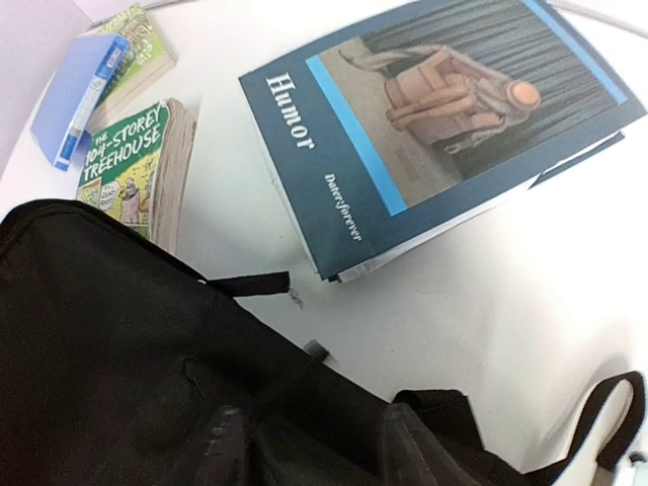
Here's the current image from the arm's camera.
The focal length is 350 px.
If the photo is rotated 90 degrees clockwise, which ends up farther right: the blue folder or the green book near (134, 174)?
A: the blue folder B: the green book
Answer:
A: the blue folder
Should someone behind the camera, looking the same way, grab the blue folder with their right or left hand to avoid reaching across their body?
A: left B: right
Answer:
A: left
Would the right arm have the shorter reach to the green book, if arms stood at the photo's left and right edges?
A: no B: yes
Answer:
A: no
